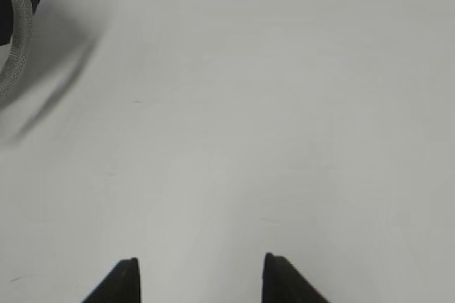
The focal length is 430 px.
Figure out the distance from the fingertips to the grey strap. The fingertips are 0.362 metres from the grey strap.
